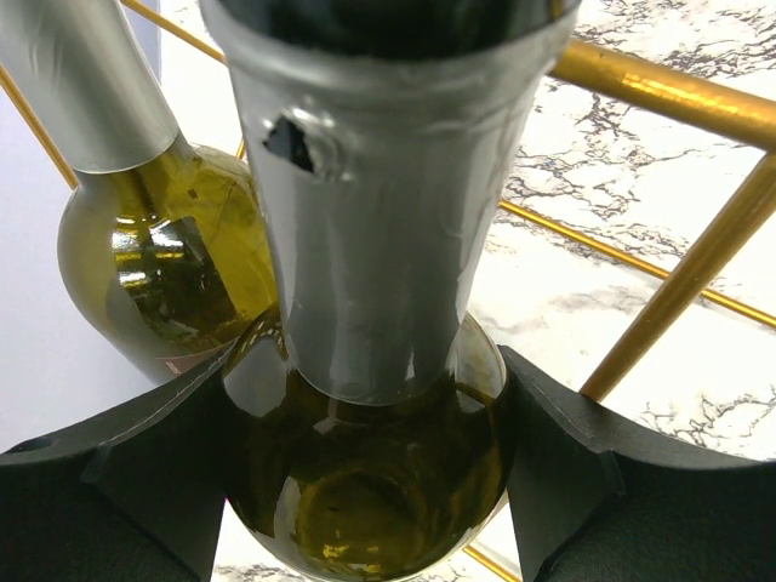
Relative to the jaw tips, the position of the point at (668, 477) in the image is lower.
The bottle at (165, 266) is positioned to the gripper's left.
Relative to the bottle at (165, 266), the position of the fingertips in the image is lower.
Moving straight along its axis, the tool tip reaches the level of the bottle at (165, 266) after 0.013 m.
